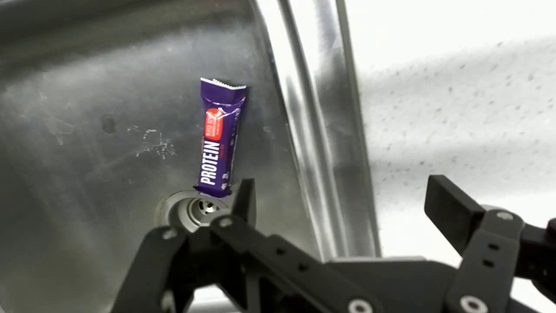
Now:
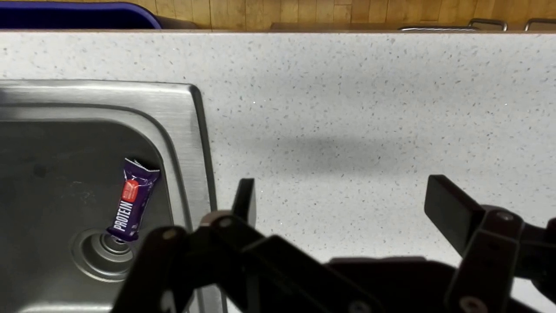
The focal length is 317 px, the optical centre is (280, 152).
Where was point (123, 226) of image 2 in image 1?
[212, 177]
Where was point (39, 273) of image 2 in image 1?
[130, 259]
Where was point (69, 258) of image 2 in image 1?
hidden
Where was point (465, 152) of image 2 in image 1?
out of view
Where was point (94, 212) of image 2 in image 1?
[175, 169]
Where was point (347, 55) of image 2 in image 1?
out of view
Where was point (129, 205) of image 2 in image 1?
[215, 145]
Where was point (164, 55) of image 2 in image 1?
out of view
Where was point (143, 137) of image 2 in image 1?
out of view
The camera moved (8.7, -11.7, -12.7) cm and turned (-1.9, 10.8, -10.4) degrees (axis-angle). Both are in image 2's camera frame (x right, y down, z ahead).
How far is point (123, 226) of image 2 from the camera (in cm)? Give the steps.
In image 1: (212, 177)
Lens distortion: small
Corrected for the turn = (212, 177) rotated by (1.9, -10.8, 10.4) degrees = (144, 149)
Shift in y = 149 - 226 = -77 px
Pixels from centre = 149 - 152 = -3 px
Depth = (focal length × move down - pixels from centre × move ahead) / shift = (317 × (-11.7) - (-3) × (-12.7)) / (-77) = (-3708.9 - 38.1) / (-77) = -3747 / (-77) = 48.7 cm
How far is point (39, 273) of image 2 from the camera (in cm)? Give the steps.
In image 1: (130, 259)
Lens distortion: small
Corrected for the turn = (130, 259) rotated by (1.9, -10.8, 10.4) degrees = (32, 222)
Shift in y = 222 - 273 = -51 px
Pixels from centre = 222 - 152 = 70 px
Depth = (focal length × move down - pixels from centre × move ahead) / shift = (317 × (-11.7) - 70 × (-12.7)) / (-51) = (-3708.9 - (-889)) / (-51) = -2819.9 / (-51) = 55.3 cm
